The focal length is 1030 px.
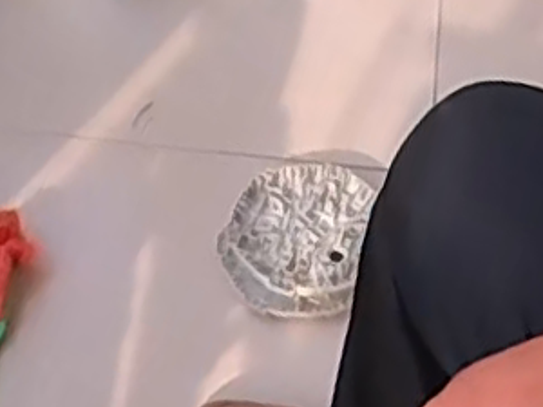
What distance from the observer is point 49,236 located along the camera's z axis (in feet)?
3.263

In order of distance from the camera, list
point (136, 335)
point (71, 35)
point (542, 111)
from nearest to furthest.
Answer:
1. point (542, 111)
2. point (136, 335)
3. point (71, 35)

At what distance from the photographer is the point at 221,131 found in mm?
1132

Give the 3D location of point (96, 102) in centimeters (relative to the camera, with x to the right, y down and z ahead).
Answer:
(-19.3, -11.2, 114.5)

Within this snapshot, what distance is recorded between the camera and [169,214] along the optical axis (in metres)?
1.043

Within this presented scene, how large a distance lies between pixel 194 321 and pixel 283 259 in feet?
0.322

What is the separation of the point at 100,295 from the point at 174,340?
0.278ft

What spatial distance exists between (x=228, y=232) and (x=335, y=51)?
0.379 metres

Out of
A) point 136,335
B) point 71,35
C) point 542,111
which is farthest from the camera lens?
point 71,35

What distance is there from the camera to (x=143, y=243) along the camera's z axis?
3.313ft

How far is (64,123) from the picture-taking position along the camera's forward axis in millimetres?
1129

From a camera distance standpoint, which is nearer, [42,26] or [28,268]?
[28,268]

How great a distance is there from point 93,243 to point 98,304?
0.235 ft

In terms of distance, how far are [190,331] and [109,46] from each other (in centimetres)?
40.8

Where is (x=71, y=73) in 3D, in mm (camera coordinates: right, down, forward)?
(-227, -148, 1174)

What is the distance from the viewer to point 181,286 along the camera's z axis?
966 mm

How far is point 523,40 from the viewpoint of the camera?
1179mm

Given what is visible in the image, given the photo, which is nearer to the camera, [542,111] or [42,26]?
[542,111]

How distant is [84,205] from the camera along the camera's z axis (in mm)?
1030

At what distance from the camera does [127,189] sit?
105.9cm

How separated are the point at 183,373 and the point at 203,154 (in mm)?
282

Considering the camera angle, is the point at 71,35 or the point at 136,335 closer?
the point at 136,335

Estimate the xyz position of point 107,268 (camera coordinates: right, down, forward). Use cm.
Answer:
(-15.5, 6.2, 98.2)
